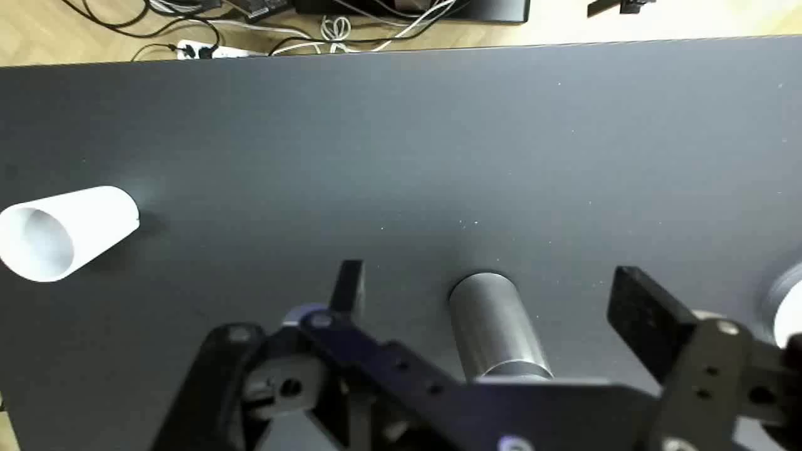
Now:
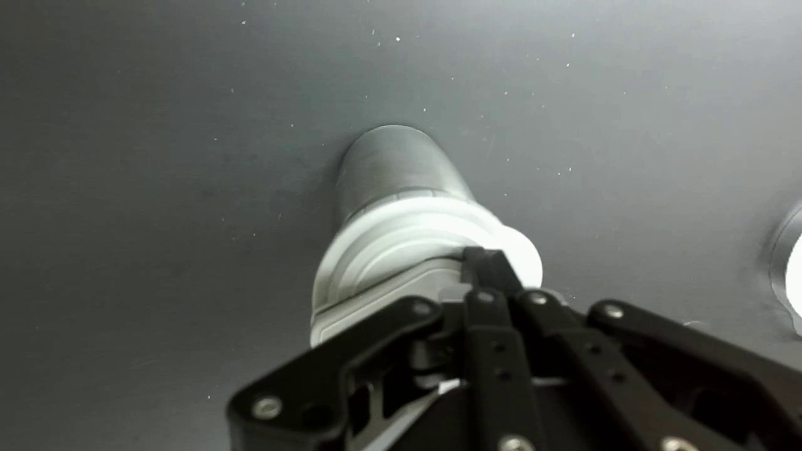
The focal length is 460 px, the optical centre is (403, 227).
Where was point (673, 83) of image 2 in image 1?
[665, 219]
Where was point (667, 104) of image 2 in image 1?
[663, 232]
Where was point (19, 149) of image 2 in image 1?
[258, 315]
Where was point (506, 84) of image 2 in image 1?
[549, 237]
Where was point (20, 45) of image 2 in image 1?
[258, 260]
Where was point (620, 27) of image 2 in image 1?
[621, 192]
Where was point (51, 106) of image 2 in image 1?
[275, 290]
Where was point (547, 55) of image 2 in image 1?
[574, 216]
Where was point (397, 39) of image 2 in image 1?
[475, 222]
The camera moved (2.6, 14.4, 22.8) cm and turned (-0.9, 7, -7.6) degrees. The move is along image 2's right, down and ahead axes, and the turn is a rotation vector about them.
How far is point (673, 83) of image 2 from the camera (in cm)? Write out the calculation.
In image 1: (665, 219)
Lens distortion: small
Without the rotation = (665, 219) rotated by (0.9, -7, 7.6) degrees = (595, 242)
Disparity in y = 242 - 83 = 159 px
Pixels from centre = 242 - 227 = 15 px
Depth = (focal length * move down - pixels from centre * move ahead) / disparity = (460 * 14.4 - 15 * 22.8) / 159 = (6624 - 342) / 159 = 6282 / 159 = 39.5 cm
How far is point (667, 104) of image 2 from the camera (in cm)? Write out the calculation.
In image 1: (663, 232)
Lens distortion: small
Without the rotation = (663, 232) rotated by (0.9, -7, 7.6) degrees = (591, 253)
Disparity in y = 253 - 104 = 149 px
Pixels from centre = 253 - 227 = 26 px
Depth = (focal length * move down - pixels from centre * move ahead) / disparity = (460 * 14.4 - 26 * 22.8) / 149 = (6624 - 592.8) / 149 = 6031.2 / 149 = 40.5 cm
